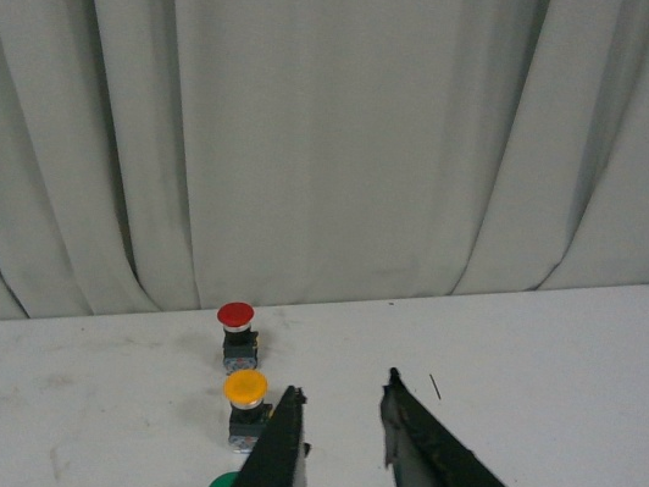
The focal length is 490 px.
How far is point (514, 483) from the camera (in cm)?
40.6
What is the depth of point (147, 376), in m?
0.54
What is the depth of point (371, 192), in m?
0.53
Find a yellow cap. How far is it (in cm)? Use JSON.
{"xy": [244, 387], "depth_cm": 41.0}
